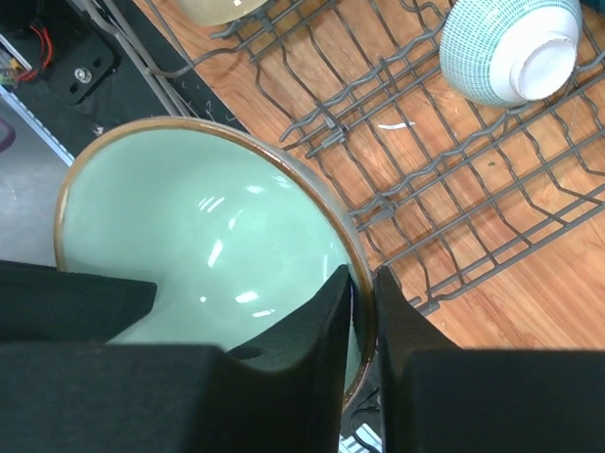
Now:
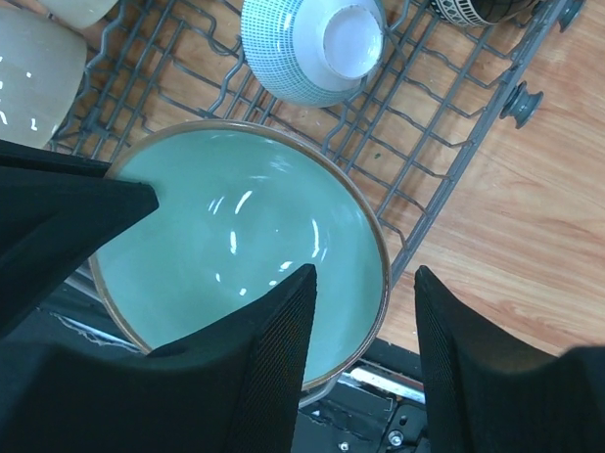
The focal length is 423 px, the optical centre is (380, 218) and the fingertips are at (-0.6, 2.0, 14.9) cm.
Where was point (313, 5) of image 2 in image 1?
[534, 22]
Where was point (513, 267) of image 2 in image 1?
[553, 311]
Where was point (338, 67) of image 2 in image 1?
[522, 84]
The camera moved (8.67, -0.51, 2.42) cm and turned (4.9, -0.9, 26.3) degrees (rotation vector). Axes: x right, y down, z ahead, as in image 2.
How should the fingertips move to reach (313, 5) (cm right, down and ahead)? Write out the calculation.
Same point in image 1: (534, 22)
Lens distortion: small
Without the rotation = (534, 22) rotated by (-4.9, 0.9, -26.3) degrees = (444, 16)
Disparity in x = 444 - 313 = 131 px
Pixels from centre = 444 - 380 = 64 px
Depth = (focal length · move right - pixels from centre · move ahead) / disparity = (423 · 8.67 - 64 · 2.42) / 131 = (3667.41 - 154.88) / 131 = 3512.53 / 131 = 26.8 cm
Right of the camera ≈ -4.3 cm
Down from the camera ≈ -13.6 cm
Offset = (right, down, depth) - fingertips = (-4.3, -13.6, 26.8) - (-0.6, 2.0, 14.9) = (-3.7, -15.6, 11.9) cm
Is that point where the fingertips would close? no
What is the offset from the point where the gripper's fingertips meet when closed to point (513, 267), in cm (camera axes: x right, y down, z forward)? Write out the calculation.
Same point in image 1: (553, 311)
Lens distortion: small
Without the rotation = (553, 311) rotated by (-4.9, 0.9, -26.3) degrees = (595, 259)
Disparity in x = 595 - 513 = 82 px
Pixels from centre = 595 - 380 = 215 px
Depth = (focal length · move right - pixels from centre · move ahead) / disparity = (423 · 8.67 - 215 · 2.42) / 82 = (3667.41 - 520.3) / 82 = 3147.11 / 82 = 38.4 cm
Right of the camera = (x - centre x) · depth / focal length = (513 - 380) · 38.4 / 423 = 12.1 cm
Down from the camera = (y - centre y) · depth / focal length = (267 - 218) · 38.4 / 423 = 4.4 cm
Offset = (right, down, depth) - fingertips = (12.1, 4.4, 38.4) - (-0.6, 2.0, 14.9) = (12.7, 2.4, 23.5) cm
Is that point where the fingertips would close? no
